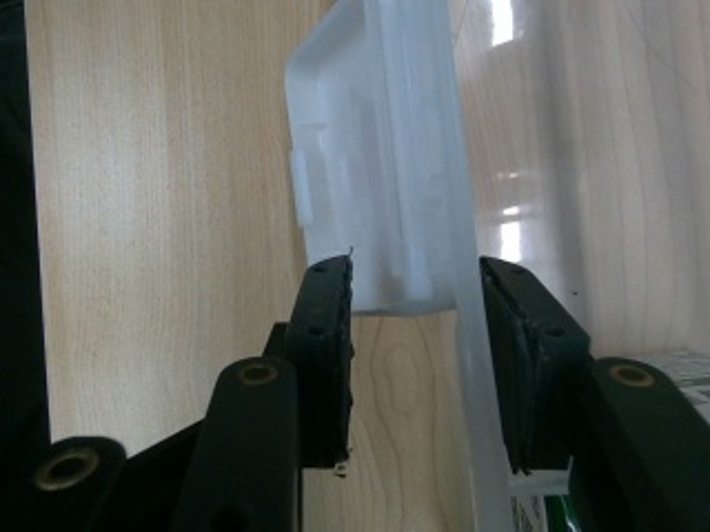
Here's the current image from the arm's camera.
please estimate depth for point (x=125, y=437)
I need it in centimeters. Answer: It's about 17.9 cm away.
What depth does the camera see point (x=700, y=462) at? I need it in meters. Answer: Maybe 0.052 m.
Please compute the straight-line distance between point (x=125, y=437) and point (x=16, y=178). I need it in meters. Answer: Approximately 0.147 m.
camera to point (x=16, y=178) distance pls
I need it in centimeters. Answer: Looks like 24.0 cm.
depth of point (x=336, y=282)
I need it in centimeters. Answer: Estimated at 9.4 cm.
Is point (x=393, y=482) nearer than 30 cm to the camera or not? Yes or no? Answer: Yes.
